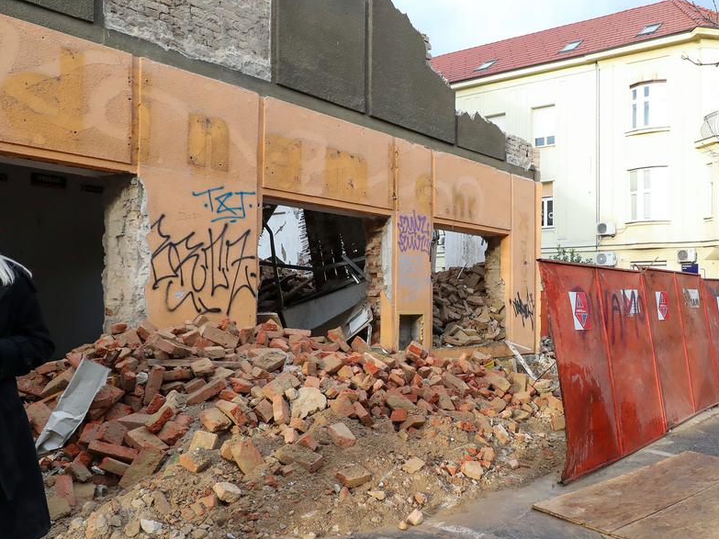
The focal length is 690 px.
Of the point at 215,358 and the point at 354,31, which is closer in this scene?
the point at 215,358

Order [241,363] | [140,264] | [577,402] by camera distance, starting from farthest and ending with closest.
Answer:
[140,264] → [241,363] → [577,402]

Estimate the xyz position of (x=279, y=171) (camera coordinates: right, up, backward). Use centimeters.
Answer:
(-101, 132, -1007)

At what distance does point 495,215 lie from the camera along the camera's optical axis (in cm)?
1421

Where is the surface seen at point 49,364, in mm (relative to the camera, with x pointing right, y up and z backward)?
(-2886, -952, -7347)

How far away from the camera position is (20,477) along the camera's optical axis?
326cm

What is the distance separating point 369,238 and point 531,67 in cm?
2249

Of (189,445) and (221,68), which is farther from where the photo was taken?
(221,68)

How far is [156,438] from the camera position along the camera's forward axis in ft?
19.3

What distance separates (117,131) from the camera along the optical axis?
843cm

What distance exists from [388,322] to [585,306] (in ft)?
17.6

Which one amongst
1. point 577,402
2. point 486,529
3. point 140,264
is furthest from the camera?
point 140,264

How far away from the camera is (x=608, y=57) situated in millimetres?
28935

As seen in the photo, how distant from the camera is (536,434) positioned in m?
7.34

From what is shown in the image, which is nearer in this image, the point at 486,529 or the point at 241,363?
the point at 486,529

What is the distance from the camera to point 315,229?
17.0 metres

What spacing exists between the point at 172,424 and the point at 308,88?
621 centimetres

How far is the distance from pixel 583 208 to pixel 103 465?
27479 mm

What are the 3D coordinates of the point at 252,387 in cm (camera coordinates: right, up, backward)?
(-92, -109, -658)

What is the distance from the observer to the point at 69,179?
515 inches

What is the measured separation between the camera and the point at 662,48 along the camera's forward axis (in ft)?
89.5

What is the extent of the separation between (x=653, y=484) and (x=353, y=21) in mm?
8600

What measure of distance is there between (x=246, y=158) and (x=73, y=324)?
5957 millimetres
